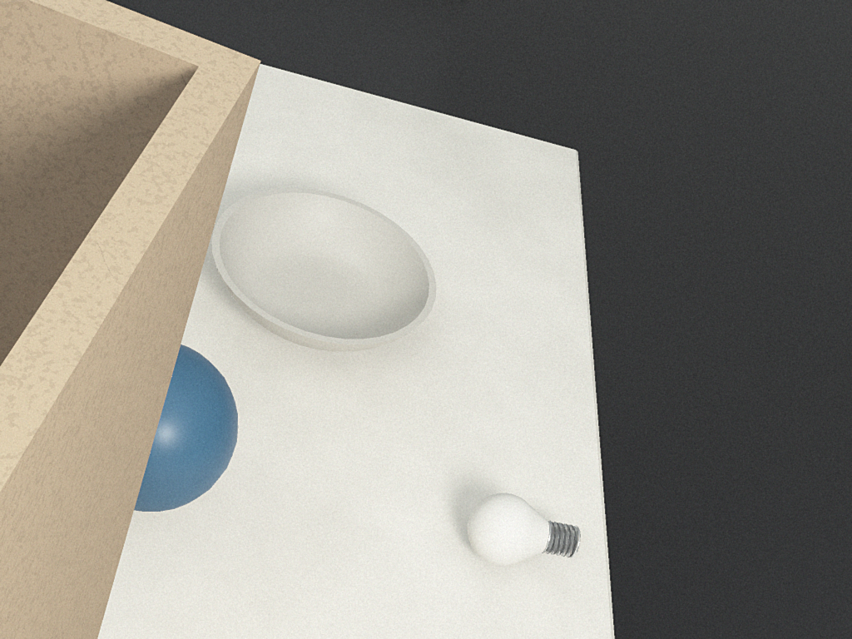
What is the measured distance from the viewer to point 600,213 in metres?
2.06

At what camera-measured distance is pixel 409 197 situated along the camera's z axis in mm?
726

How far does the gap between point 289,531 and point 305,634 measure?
43mm

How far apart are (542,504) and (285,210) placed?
16.1cm

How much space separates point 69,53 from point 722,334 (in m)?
1.64

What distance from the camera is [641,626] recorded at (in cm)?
156.7

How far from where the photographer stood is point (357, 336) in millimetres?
640

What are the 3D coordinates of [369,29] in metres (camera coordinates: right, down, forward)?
(-0.077, -0.390, 2.209)

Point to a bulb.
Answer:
[517, 531]

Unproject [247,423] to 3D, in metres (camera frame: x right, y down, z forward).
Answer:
(-0.065, 0.038, 0.595)

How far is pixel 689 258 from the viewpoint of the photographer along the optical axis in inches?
80.38

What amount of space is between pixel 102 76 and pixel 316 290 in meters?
0.29

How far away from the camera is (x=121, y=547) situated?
0.47m

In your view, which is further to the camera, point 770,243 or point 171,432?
point 770,243

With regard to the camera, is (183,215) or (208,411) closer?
(183,215)

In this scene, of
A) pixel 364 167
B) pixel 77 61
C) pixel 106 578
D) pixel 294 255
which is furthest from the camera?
pixel 364 167

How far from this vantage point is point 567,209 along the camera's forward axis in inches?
29.75

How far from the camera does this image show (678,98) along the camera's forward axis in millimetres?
2323
